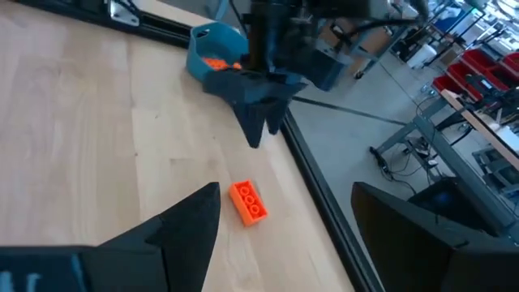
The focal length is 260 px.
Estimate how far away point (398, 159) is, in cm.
285.4
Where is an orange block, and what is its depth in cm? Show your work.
Location: (247, 202)
Edges: (238, 182), (257, 221)
Apparent span = √((257 - 238)² + (221 - 182)²) = 43 px
True span ≈ 6.4 cm
Depth = focal length · true span / apparent span = 260 · 6.4 / 43 = 38.7 cm
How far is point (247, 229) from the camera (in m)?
0.380
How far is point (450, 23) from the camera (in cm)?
467.0
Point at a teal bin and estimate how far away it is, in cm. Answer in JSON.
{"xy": [216, 41], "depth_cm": 59.0}
